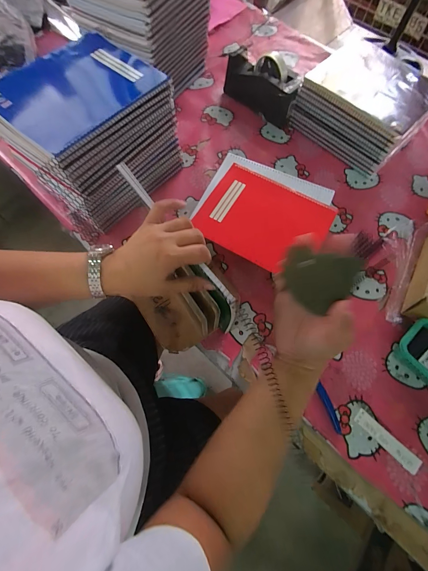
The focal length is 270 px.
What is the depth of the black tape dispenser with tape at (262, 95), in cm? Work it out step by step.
Edges: (225, 74), (295, 99)
Actual size ≈ 18.4 cm
Size in the image = √((295 - 225)² + (99 - 74)²) = 74 px
Distance = focal length × actual size / size in the image = 270 × 18.4 / 74 = 67.1 cm
